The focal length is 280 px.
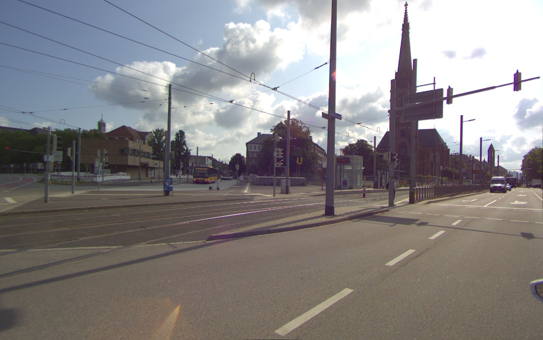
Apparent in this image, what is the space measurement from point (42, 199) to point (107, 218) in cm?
746

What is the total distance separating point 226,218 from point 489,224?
28.3ft

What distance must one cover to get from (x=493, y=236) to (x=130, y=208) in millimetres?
12559

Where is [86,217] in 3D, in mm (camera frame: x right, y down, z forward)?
(-6278, 1449, 9344)

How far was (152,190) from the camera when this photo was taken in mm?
22045

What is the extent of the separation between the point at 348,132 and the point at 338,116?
0.71 metres

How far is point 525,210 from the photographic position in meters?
13.1

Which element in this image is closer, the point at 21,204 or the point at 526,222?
the point at 526,222

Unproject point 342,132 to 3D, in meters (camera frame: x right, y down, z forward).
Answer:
(2.83, -1.57, 11.40)

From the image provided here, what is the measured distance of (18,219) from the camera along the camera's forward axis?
27.8 feet

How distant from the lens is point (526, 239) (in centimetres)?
681

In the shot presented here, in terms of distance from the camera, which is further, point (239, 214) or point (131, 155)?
point (131, 155)

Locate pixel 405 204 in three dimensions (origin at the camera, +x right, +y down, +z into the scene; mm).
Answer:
(7271, 1708, 15386)

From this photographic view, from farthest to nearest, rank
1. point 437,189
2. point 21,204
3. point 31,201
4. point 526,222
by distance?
point 437,189 > point 31,201 > point 21,204 > point 526,222

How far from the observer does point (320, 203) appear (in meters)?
16.1

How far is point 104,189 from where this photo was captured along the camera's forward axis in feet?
70.4

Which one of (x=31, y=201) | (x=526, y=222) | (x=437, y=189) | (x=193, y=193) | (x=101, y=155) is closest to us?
(x=526, y=222)

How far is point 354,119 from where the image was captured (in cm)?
1150

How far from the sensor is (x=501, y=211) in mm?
12226

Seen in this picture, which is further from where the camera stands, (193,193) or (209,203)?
(193,193)

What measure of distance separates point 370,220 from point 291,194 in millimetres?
12405

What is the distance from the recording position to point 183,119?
67.6 feet

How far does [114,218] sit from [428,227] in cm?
983
